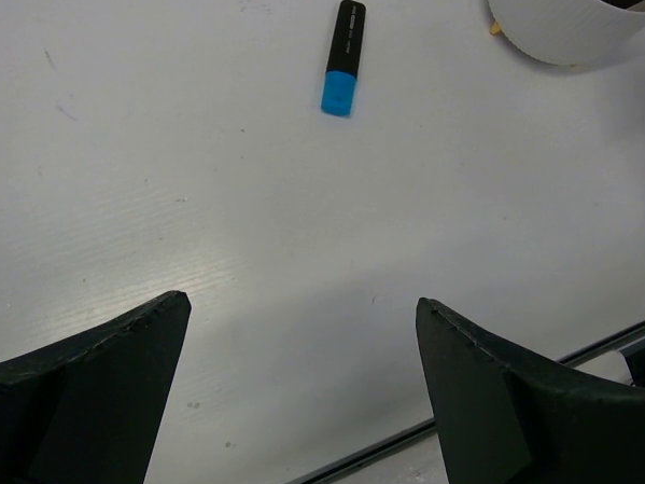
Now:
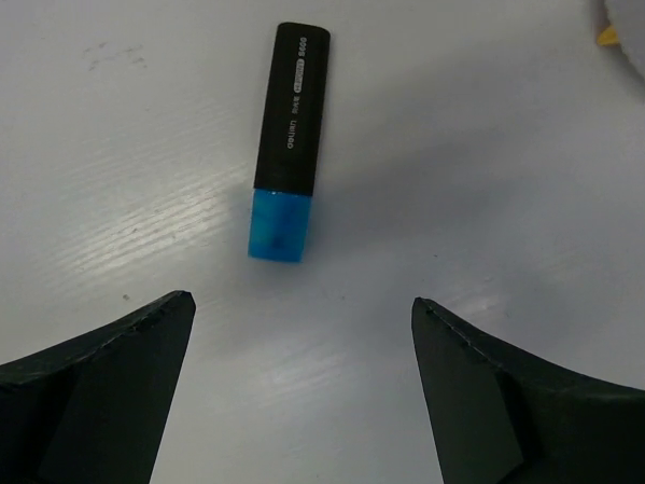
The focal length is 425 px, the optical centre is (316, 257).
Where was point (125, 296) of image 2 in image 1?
[242, 130]
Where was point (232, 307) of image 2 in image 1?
[305, 142]
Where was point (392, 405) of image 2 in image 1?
[399, 213]
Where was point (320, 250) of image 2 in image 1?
[357, 115]
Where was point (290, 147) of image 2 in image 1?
[347, 52]
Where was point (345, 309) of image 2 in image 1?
[371, 150]
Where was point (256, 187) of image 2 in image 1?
[327, 70]
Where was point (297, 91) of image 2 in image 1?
[351, 28]
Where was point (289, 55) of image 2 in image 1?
[347, 13]
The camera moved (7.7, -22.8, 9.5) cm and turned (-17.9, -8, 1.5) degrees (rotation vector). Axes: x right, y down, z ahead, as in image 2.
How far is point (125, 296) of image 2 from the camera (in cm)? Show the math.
In image 1: (242, 130)
Lens distortion: small
Without the rotation = (242, 130) rotated by (17.9, 8, -1.5) degrees = (290, -30)
Parallax in y = -30 − 296 = -326 px
Pixels from centre = -30 − 257 = -287 px
Depth = (focal length × move down − pixels from centre × move ahead) ÷ parallax = (425 × (-22.8) − (-287) × 9.5) ÷ (-326) = (-9690 − (-2726.5)) ÷ (-326) = -6963.5 ÷ (-326) = 21.4 cm
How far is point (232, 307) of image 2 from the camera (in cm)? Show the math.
In image 1: (305, 142)
Lens distortion: small
Without the rotation = (305, 142) rotated by (17.9, 8, -1.5) degrees = (362, -21)
Parallax in y = -21 − 307 = -328 px
Pixels from centre = -21 − 257 = -278 px
Depth = (focal length × move down − pixels from centre × move ahead) ÷ parallax = (425 × (-22.8) − (-278) × 9.5) ÷ (-328) = (-9690 − (-2641)) ÷ (-328) = -7049 ÷ (-328) = 21.5 cm
